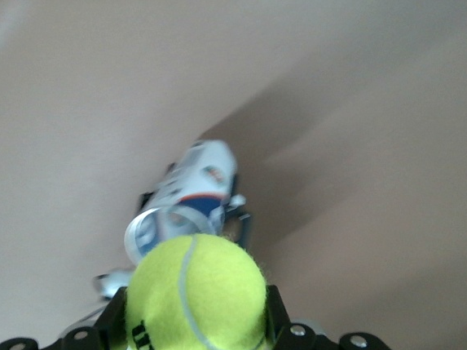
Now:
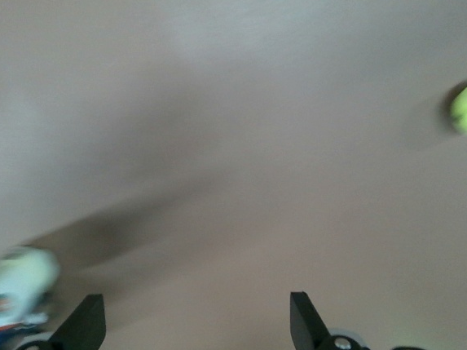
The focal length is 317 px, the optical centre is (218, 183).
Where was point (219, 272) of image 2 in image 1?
[435, 113]
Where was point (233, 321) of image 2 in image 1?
[458, 180]
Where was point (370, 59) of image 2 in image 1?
out of view
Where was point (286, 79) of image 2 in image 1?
out of view
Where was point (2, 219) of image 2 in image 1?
[178, 109]
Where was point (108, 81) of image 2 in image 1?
out of view
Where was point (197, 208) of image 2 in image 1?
[400, 25]
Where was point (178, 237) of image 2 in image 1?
[379, 74]
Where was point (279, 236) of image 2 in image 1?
out of view
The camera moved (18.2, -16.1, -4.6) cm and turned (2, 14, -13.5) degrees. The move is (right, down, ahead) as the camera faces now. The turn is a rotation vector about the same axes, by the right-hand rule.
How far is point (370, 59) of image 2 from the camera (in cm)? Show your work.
Same point in image 1: out of view, so can't triangulate
Depth ≈ 38.1 cm
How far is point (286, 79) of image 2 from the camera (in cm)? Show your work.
Same point in image 1: out of view, so can't triangulate
Depth ≈ 38.8 cm
